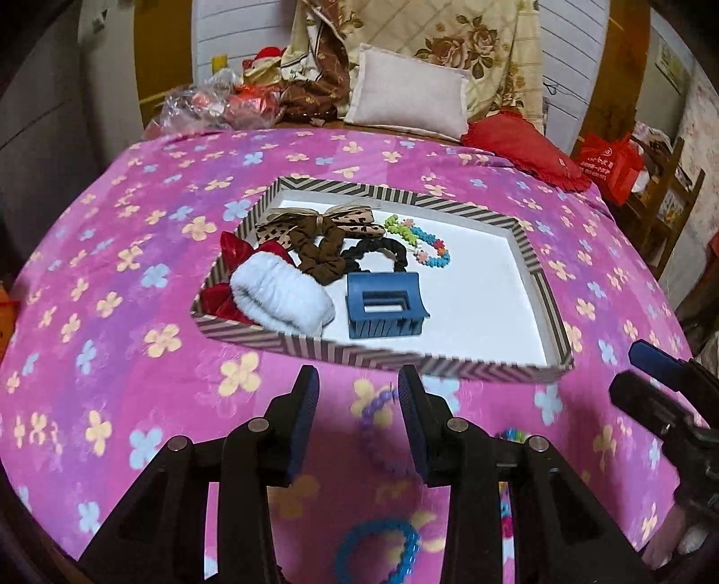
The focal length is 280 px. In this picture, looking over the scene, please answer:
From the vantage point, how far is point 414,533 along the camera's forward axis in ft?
0.445

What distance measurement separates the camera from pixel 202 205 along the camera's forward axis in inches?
13.58

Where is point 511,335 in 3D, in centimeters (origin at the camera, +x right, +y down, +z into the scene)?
(15.2, 3.4, 24.7)

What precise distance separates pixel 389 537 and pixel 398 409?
9.9cm

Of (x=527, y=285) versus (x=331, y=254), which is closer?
(x=331, y=254)

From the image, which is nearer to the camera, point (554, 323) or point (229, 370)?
point (229, 370)

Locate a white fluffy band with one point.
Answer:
[283,292]

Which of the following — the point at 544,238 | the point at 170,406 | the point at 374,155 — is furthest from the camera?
the point at 374,155

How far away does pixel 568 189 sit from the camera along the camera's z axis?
0.553 meters

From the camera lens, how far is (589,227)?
45.2 centimetres

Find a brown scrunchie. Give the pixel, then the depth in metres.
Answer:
[324,261], 0.255 metres

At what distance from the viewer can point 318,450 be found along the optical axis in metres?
0.172

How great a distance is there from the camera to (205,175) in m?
0.407

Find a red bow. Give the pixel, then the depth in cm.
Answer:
(234, 252), 23.2 cm

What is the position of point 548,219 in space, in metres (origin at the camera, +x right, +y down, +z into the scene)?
(0.363, -0.159, 0.426)

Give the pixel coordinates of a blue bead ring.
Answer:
(382, 548)

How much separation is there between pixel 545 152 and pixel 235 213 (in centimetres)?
80.2

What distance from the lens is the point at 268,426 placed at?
0.076m

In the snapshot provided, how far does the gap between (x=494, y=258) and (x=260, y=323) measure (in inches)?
11.11

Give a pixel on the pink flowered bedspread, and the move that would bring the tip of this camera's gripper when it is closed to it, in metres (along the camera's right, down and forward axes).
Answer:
(135,342), offset (-0.217, 0.004, 0.070)

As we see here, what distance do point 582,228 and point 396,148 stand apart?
1.445 feet

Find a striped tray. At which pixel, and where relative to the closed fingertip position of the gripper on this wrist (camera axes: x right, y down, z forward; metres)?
(450, 364), offset (0.066, 0.011, 0.061)

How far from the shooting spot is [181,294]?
0.794ft
